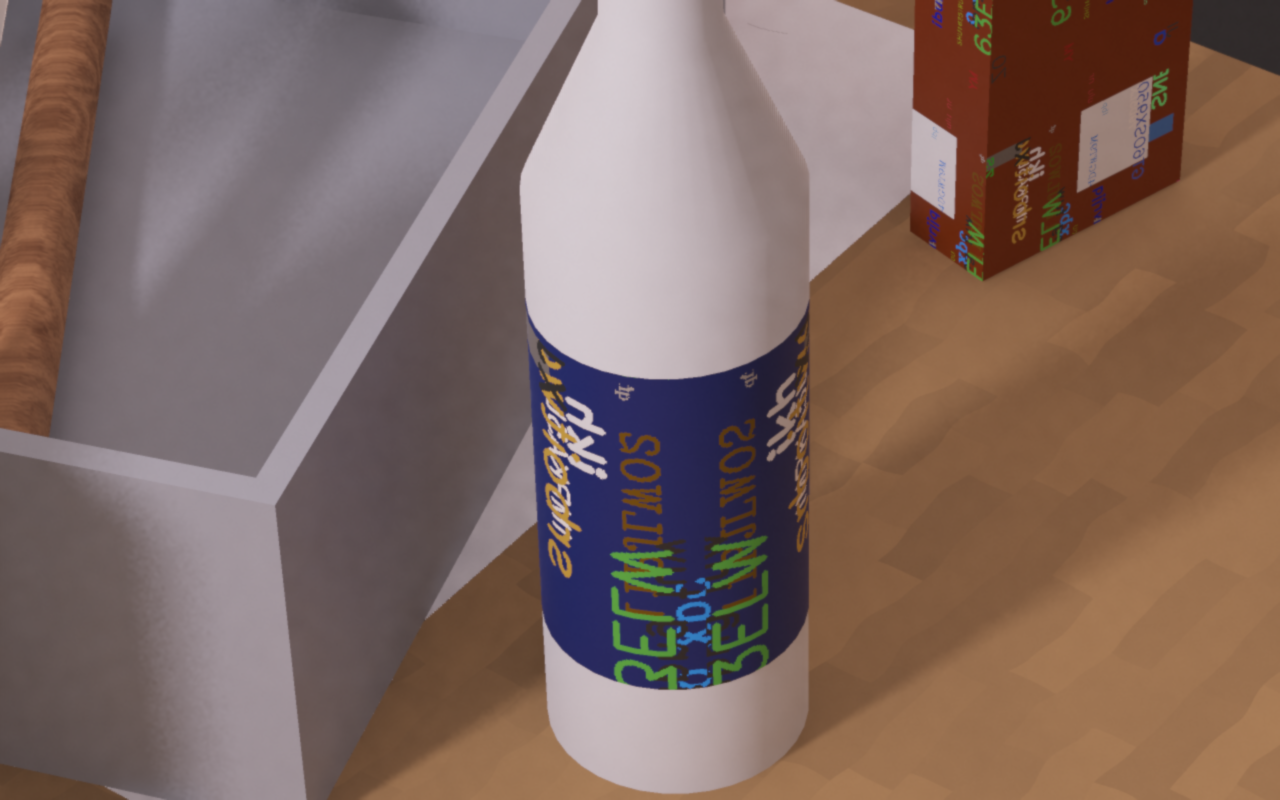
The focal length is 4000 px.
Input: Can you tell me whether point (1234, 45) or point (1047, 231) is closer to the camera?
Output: point (1047, 231)
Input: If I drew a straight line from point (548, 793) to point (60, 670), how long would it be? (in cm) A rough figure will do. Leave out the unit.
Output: 14
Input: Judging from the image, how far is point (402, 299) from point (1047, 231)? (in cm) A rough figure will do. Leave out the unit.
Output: 29
